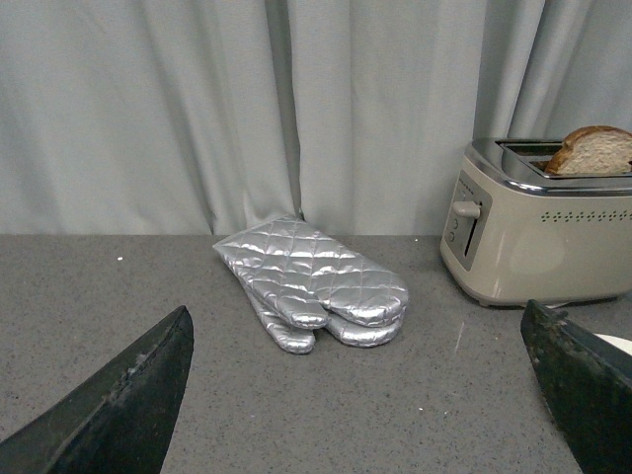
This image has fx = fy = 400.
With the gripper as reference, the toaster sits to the right.
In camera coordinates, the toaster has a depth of 45.1 centimeters.
